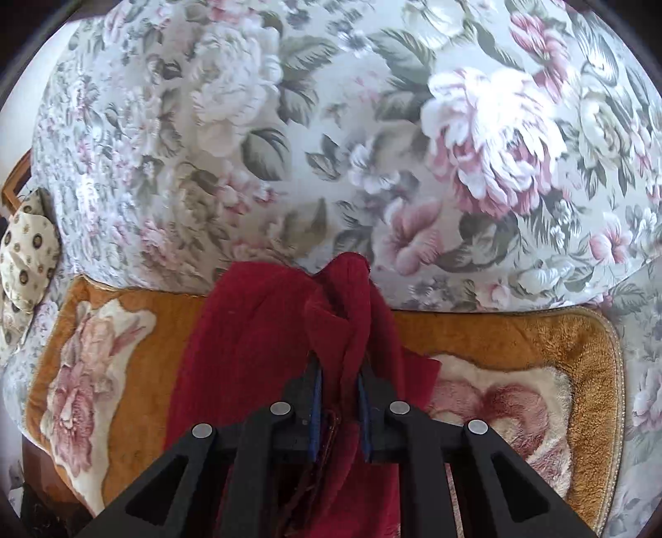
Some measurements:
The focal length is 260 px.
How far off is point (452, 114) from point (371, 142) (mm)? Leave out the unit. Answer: 66
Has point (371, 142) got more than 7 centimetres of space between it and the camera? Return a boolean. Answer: True
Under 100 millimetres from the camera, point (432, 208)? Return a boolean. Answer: False
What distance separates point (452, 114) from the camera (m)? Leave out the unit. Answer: 0.134
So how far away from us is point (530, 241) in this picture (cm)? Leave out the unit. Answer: 15.8
